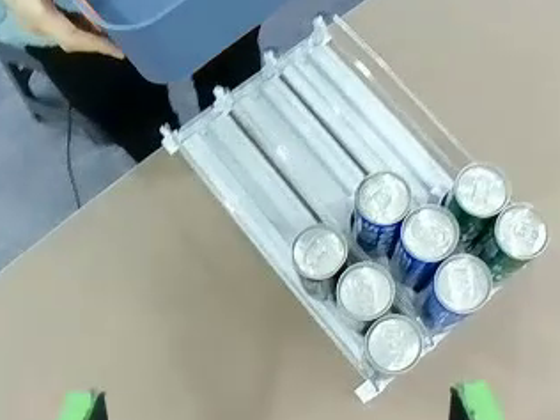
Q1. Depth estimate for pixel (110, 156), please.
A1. 1694 millimeters

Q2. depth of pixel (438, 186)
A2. 702 millimeters

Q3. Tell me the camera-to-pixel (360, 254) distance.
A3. 648 millimeters

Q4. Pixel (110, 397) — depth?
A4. 670 millimeters

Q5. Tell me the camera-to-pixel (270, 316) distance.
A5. 686 millimeters

